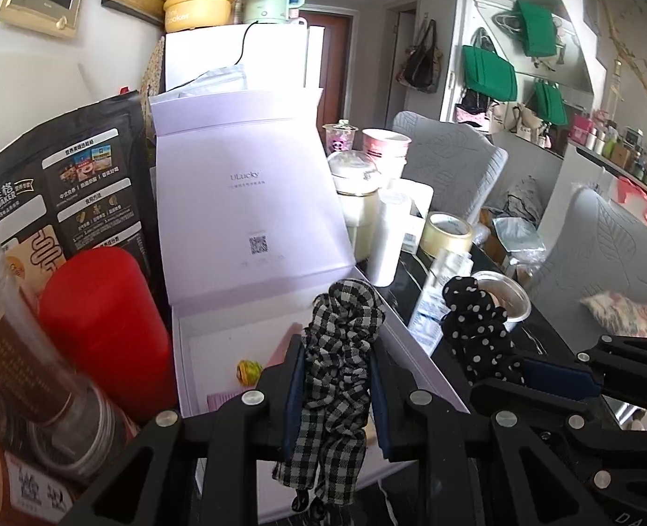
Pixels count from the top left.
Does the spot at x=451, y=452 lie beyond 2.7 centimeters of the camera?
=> Yes.
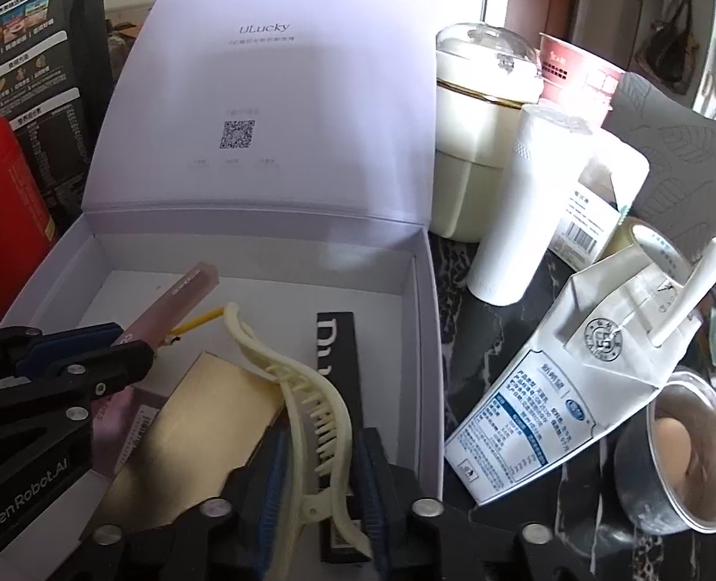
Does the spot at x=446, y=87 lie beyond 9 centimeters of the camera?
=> Yes.
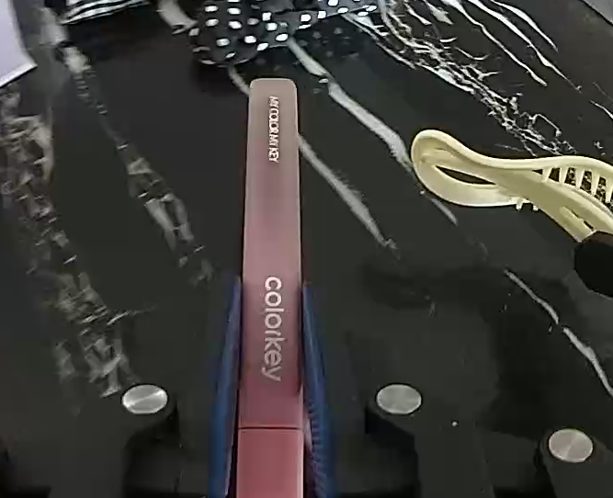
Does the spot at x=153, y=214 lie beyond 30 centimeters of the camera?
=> No.
